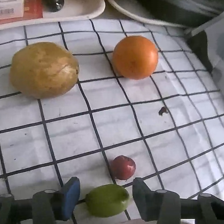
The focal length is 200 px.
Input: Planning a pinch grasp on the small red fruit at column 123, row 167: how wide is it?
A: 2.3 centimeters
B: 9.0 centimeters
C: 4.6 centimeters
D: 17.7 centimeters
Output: A: 2.3 centimeters
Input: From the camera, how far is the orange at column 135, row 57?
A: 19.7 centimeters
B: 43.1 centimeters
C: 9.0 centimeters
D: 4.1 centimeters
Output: A: 19.7 centimeters
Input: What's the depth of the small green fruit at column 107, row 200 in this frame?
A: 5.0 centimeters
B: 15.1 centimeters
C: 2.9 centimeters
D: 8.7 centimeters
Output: B: 15.1 centimeters
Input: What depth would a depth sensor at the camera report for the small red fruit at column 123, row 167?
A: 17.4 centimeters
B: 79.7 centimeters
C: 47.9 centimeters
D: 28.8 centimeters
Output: A: 17.4 centimeters
